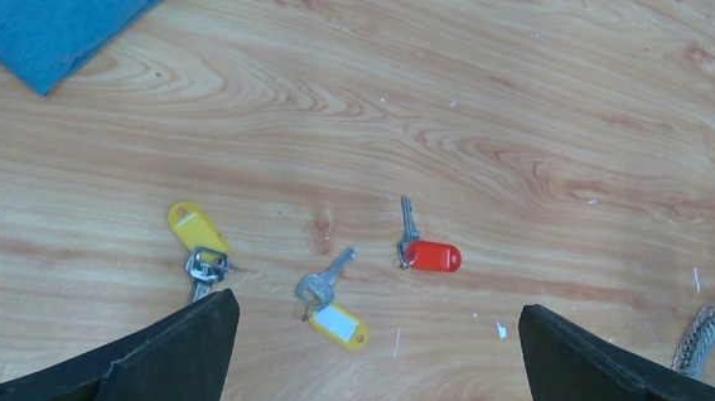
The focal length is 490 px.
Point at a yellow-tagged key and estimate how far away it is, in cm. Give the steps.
Location: (332, 320)
Endpoints: (319, 311), (366, 341)
Size in the image = √((366 − 319)² + (341 − 311)²) = 56 px
Physical size ≈ 4.1 cm
Depth = focal length × physical size ÷ size in the image = 490 × 4.1 ÷ 56 = 35.9 cm
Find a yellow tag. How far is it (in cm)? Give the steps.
Location: (191, 223)
Endpoints: (174, 204), (211, 249)
Size in the image = √((211 − 174)² + (249 − 204)²) = 58 px
Physical size ≈ 3.7 cm
Depth = focal length × physical size ÷ size in the image = 490 × 3.7 ÷ 58 = 31.3 cm
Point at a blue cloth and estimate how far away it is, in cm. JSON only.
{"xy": [48, 1], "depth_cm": 28.4}
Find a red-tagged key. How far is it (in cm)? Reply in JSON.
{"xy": [418, 254], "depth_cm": 37.4}
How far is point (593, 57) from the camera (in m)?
0.48
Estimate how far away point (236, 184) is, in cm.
33.1
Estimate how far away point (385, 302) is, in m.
0.36
